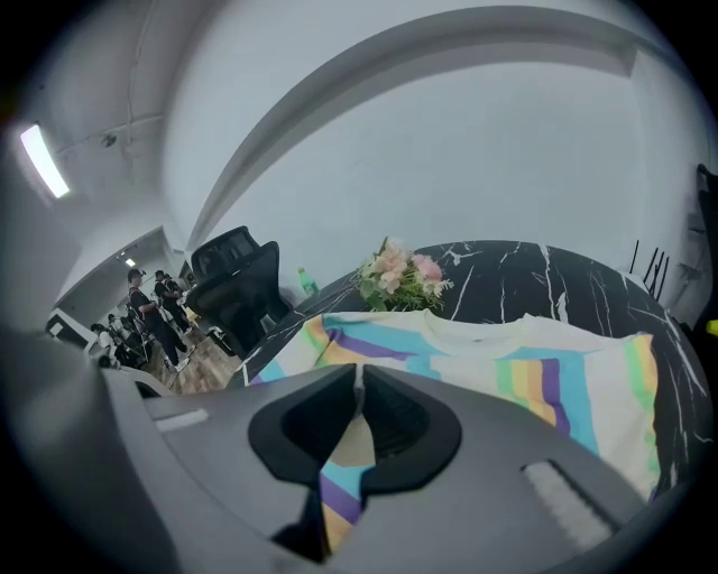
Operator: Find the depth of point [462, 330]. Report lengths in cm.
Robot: 21.0 cm
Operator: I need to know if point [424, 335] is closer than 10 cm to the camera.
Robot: No
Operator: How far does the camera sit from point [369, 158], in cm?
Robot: 64.6 cm
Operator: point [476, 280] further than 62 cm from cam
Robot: No
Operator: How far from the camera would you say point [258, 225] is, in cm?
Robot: 119.4 cm
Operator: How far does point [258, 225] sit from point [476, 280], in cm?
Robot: 145.7 cm
